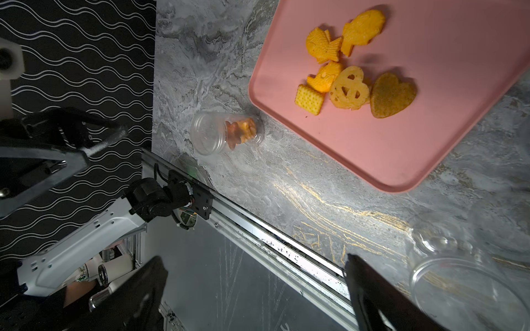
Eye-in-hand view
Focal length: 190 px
How far am I from the tray at (x=430, y=114), measured at the fingertips? Tell me briefly. -> About 26.8cm from the tray at (x=430, y=114).
